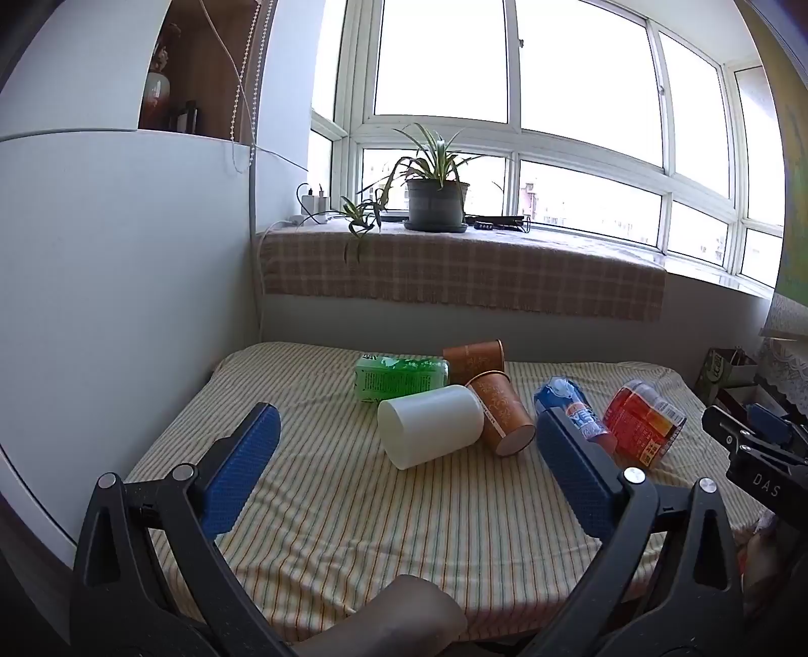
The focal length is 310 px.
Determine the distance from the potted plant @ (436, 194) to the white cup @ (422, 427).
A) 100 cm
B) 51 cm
B)
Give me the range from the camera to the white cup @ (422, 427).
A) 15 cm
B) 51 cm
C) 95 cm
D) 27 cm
D)
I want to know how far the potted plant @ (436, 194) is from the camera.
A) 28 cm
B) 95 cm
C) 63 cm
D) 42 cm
C)
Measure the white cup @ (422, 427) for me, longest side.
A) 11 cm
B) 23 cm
A)
